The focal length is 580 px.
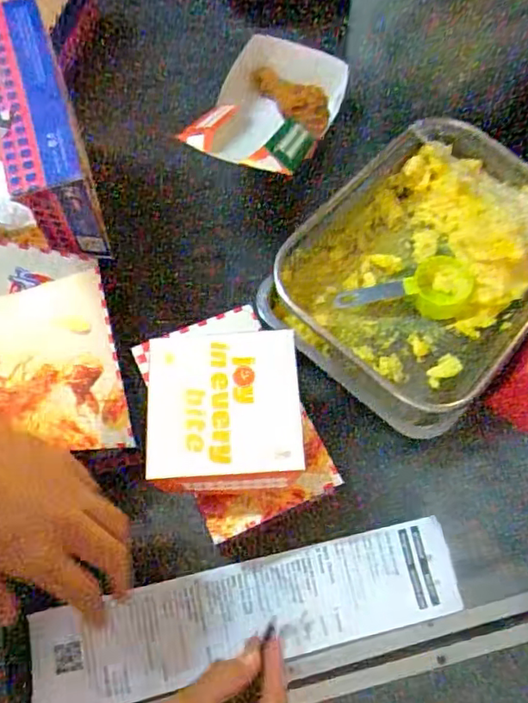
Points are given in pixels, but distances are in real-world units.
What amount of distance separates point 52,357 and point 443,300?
1.195 feet

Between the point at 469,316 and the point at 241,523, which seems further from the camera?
the point at 469,316

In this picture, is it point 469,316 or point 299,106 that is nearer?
point 469,316

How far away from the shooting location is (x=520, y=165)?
0.575 m

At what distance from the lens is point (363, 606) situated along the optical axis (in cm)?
46.6

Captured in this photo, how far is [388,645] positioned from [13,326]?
386 millimetres

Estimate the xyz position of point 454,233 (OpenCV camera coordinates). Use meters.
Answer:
(0.194, -0.120, 0.588)

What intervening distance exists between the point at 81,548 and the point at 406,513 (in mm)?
280

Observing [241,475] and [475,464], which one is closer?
[241,475]

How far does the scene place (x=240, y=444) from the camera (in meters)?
0.402

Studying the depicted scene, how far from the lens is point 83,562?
0.354 metres

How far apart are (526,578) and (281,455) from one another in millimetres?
254

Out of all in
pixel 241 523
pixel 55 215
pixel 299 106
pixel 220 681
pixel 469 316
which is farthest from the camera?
pixel 299 106

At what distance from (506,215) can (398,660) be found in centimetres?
40.3

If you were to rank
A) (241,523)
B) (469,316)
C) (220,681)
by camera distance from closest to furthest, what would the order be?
1. (220,681)
2. (241,523)
3. (469,316)

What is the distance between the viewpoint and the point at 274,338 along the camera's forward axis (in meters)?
0.436

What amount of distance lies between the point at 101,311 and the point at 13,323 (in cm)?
7.2

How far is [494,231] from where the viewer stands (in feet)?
1.785

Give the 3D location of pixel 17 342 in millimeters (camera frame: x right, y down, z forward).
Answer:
(-182, -6, 439)

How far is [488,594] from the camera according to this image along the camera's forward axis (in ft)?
1.554

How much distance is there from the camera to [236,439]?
1.327ft

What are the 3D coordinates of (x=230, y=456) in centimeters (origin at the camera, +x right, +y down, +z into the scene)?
(-2.3, 7.2, 39.9)

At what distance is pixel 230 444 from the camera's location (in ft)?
1.323
